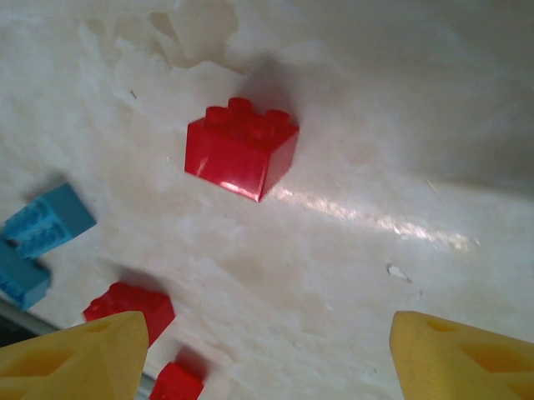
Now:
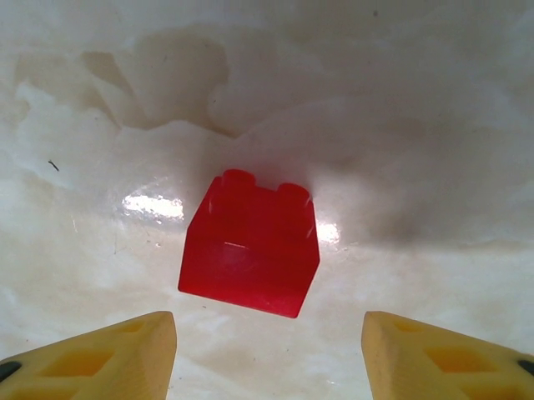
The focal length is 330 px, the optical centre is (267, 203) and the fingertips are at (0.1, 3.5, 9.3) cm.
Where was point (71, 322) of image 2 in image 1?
[142, 219]
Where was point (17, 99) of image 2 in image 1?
[115, 47]
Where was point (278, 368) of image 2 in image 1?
[280, 281]
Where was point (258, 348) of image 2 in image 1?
[265, 259]
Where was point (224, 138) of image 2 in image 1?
[237, 75]
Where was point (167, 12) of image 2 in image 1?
out of view
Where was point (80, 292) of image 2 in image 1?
[147, 195]
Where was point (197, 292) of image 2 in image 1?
[194, 171]
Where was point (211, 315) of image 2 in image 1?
[230, 225]
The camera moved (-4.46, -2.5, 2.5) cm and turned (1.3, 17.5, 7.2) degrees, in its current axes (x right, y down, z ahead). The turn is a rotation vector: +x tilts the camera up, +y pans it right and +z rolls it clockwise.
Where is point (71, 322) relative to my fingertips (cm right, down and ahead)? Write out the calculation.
Same point in image 1: (142, 219)
Lens distortion: small
With the camera's turn undone = (142, 219) rotated by (-1.3, -17.5, -7.2) degrees = (11, 256)
Shift in y = 256 - 322 = -66 px
Pixels from centre = 256 - 203 = 53 px
Depth = (focal length · move down - pixels from centre · move ahead) / shift = (330 · (-2.5) - 53 · 2.5) / (-66) = (-825 - 132.5) / (-66) = -957.5 / (-66) = 14.5 cm
Right of the camera = (x - centre x) · depth / focal length = (71 - 267) · 14.5 / 330 = -8.6 cm
Down from the camera = (y - centre y) · depth / focal length = (322 - 203) · 14.5 / 330 = 5.2 cm
Offset = (right, down, depth) - fingertips = (-8.6, 5.2, 14.5) - (0.1, 3.5, 9.3) = (-8.7, 1.7, 5.2) cm
If I closed now, would that point be between the fingertips? no
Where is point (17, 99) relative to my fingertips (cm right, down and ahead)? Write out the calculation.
Same point in image 1: (115, 47)
Lens distortion: small
With the camera's turn undone = (115, 47) rotated by (-1.3, -17.5, -7.2) degrees = (-54, 52)
Shift in x = -54 - 17 = -71 px
Pixels from centre = -54 - 267 = -321 px
Depth = (focal length · move right - pixels from centre · move ahead) / shift = (330 · (-4.46) - (-321) · 2.5) / (-71) = (-1471.8 - (-802.5)) / (-71) = -669.3 / (-71) = 9.4 cm
Right of the camera = (x - centre x) · depth / focal length = (17 - 267) · 9.4 / 330 = -7.1 cm
Down from the camera = (y - centre y) · depth / focal length = (99 - 203) · 9.4 / 330 = -3.0 cm
Offset = (right, down, depth) - fingertips = (-7.1, -3.0, 9.4) - (0.1, 3.5, 9.3) = (-7.2, -6.5, 0.1) cm
If I closed now, would that point be between the fingertips? no
